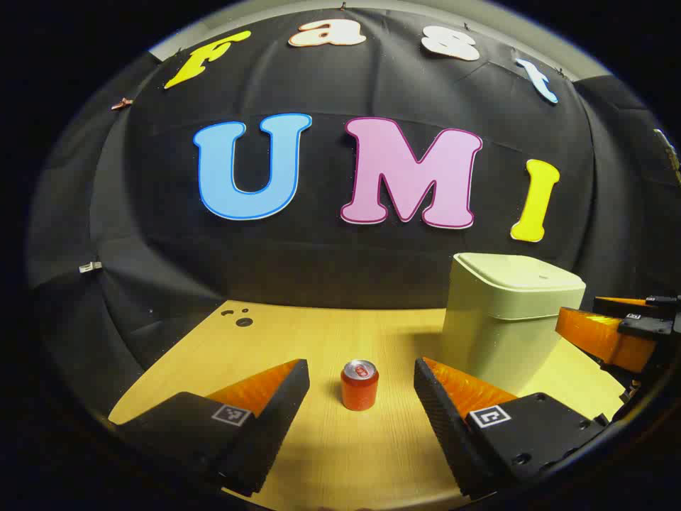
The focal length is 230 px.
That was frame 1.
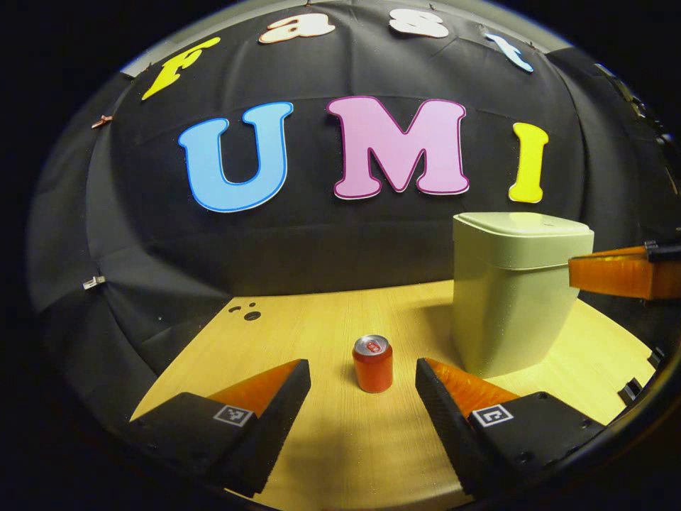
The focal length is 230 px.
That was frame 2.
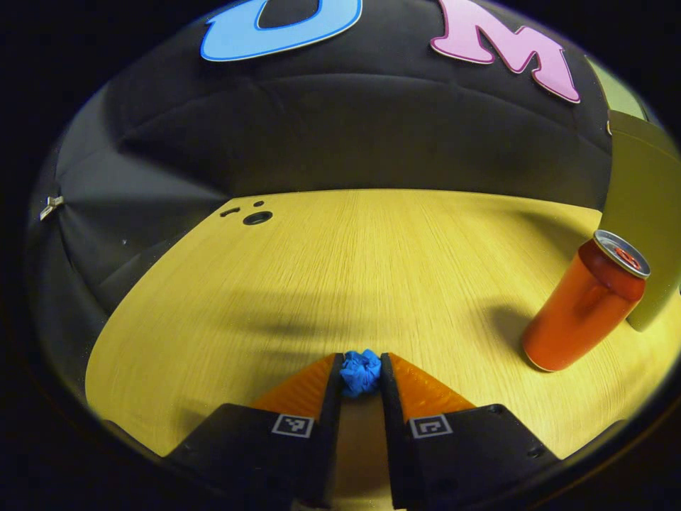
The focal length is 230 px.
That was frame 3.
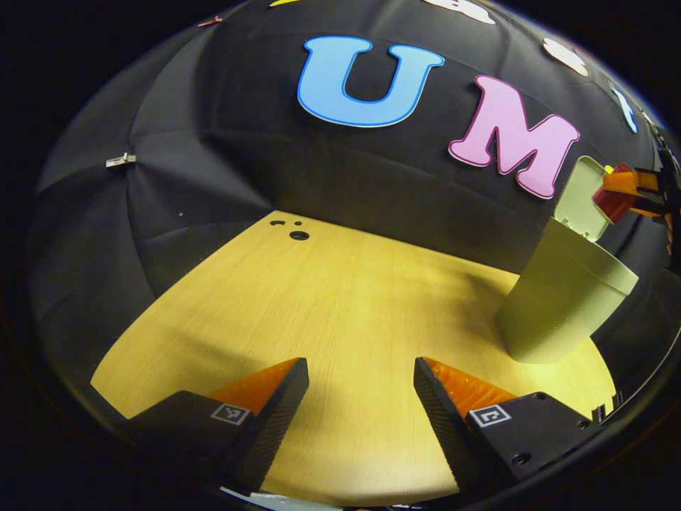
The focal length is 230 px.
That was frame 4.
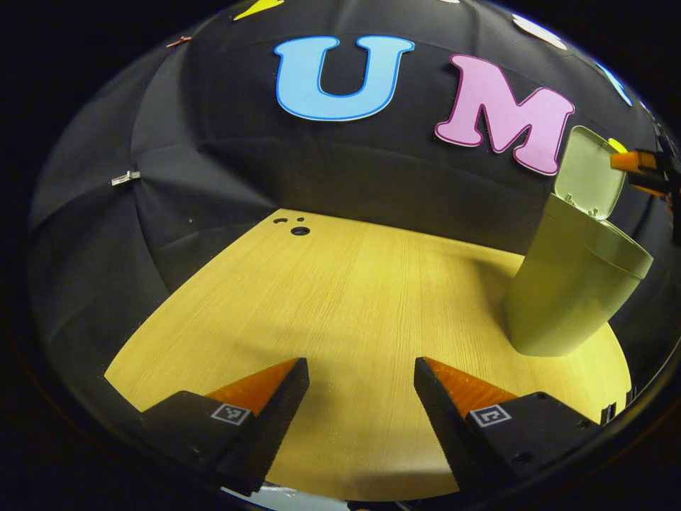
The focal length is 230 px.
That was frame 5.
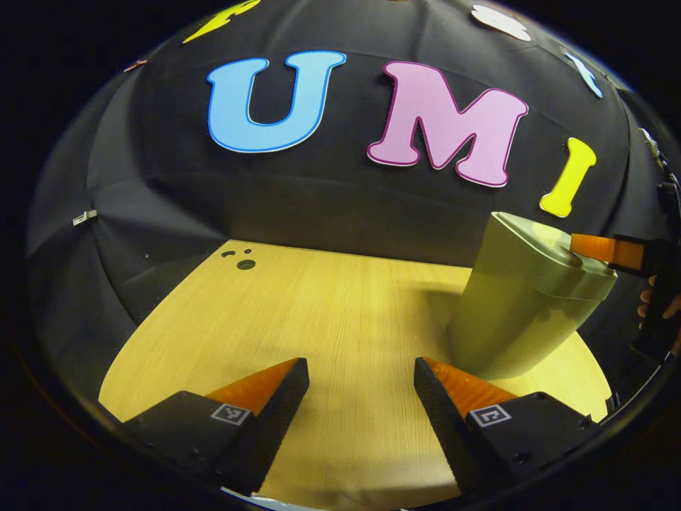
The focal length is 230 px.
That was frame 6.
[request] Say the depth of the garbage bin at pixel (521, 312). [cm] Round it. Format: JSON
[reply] {"answer_cm": 21}
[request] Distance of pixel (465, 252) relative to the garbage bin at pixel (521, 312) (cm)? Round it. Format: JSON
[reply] {"answer_cm": 45}
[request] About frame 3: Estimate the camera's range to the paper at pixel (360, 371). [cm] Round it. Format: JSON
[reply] {"answer_cm": 11}
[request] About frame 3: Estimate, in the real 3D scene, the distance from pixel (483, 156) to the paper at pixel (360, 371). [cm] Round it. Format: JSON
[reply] {"answer_cm": 45}
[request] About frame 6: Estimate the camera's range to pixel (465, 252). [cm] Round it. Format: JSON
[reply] {"answer_cm": 62}
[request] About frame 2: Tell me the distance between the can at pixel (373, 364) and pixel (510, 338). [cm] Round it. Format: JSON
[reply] {"answer_cm": 21}
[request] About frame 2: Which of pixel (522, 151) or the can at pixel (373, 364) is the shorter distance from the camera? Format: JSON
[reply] {"answer": "can at pixel (373, 364)"}
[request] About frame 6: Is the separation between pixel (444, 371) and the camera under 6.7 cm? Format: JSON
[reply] {"answer": false}
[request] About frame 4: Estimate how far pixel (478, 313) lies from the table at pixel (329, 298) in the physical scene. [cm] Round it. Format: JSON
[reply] {"answer_cm": 35}
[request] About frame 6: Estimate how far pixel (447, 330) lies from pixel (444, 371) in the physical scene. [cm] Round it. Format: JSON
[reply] {"answer_cm": 37}
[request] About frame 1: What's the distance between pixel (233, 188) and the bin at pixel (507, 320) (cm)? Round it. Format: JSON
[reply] {"answer_cm": 67}
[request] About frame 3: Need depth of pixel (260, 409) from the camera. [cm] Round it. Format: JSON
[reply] {"answer_cm": 6}
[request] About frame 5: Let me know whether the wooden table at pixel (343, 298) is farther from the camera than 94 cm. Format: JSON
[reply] {"answer": false}
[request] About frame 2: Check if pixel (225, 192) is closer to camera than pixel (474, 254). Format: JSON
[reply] {"answer": false}
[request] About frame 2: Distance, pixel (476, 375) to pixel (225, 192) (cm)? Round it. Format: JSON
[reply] {"answer_cm": 74}
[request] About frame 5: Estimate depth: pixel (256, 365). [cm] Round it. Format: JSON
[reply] {"answer_cm": 27}
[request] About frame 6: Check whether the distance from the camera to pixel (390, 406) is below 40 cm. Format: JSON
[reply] {"answer": true}
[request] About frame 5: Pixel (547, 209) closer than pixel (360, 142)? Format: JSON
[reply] {"answer": true}
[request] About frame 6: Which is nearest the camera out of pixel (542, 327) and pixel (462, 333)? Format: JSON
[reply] {"answer": "pixel (542, 327)"}
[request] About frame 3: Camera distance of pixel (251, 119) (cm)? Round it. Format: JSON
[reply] {"answer_cm": 32}
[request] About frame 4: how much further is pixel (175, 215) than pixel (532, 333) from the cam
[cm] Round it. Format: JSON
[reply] {"answer_cm": 27}
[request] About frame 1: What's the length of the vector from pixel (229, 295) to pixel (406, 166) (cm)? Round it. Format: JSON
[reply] {"answer_cm": 72}
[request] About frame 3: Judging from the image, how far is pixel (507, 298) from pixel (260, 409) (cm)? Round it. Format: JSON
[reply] {"answer_cm": 23}
